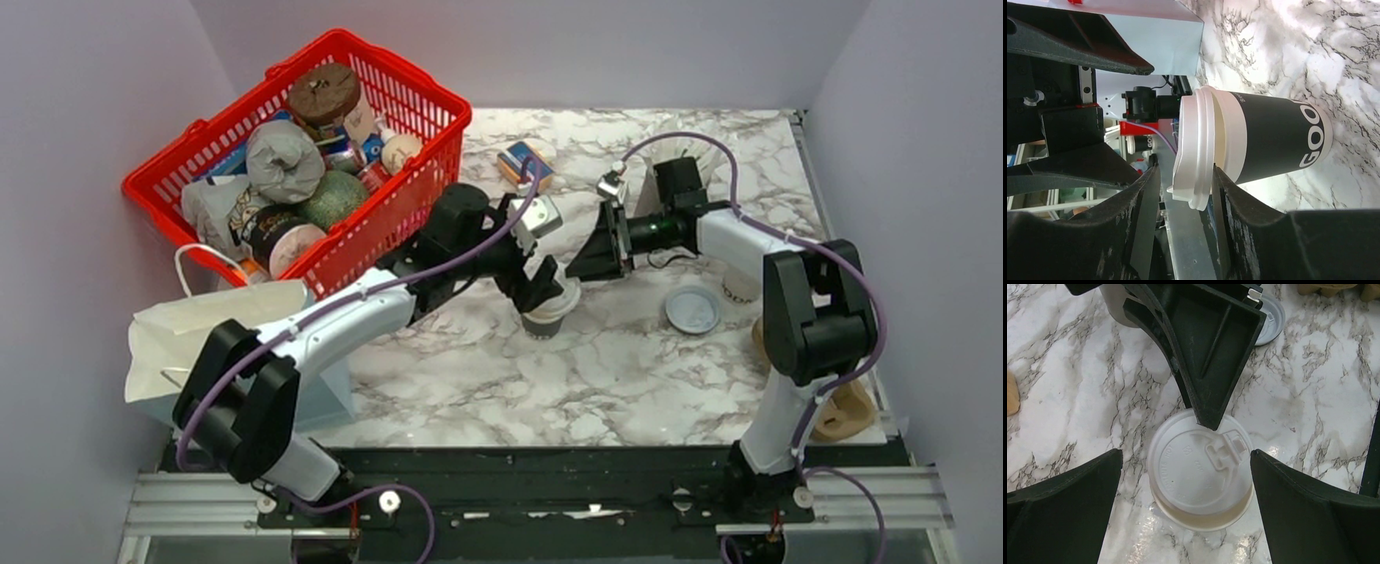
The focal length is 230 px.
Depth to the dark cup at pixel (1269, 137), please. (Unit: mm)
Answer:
166 mm.
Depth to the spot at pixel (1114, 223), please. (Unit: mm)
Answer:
64 mm.
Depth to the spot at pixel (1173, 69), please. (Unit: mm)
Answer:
490 mm.
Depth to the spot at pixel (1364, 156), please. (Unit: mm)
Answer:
172 mm.
